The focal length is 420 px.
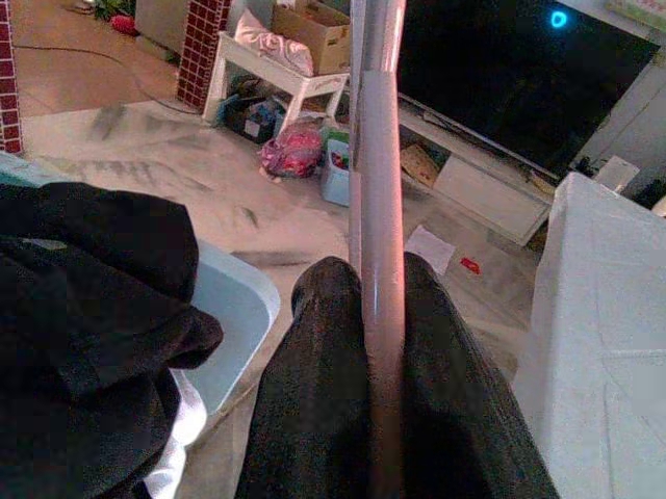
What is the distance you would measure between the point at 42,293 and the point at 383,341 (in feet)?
0.714

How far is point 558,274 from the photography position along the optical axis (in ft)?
1.196

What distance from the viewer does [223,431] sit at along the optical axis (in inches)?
35.95

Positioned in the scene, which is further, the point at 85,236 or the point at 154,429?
the point at 85,236

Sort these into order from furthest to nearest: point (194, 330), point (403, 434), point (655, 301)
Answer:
1. point (655, 301)
2. point (194, 330)
3. point (403, 434)

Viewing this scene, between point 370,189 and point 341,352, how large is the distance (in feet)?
0.100

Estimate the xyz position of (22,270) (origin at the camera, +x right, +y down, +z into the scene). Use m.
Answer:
(-0.163, 0.014, 0.222)

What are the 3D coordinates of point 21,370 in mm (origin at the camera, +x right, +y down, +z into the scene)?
(-147, 60, 200)

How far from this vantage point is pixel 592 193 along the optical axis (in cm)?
62.6

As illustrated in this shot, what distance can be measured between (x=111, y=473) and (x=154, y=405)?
0.158ft

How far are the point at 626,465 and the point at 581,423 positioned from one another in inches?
0.95

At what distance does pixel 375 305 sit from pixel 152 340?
8.29 inches

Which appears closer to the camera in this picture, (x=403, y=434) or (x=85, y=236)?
(x=403, y=434)

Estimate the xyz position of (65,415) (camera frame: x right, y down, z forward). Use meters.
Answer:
(-0.123, 0.080, 0.194)

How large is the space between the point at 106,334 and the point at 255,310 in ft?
0.446

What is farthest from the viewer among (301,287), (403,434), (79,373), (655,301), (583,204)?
(583,204)

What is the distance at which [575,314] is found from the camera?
31.4 centimetres

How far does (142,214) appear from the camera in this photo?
13.20 inches

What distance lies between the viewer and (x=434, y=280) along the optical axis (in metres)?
0.081

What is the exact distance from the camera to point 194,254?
333 mm

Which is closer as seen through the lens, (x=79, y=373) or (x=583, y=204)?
(x=79, y=373)

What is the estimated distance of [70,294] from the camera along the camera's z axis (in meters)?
0.224

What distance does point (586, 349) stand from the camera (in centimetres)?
27.9
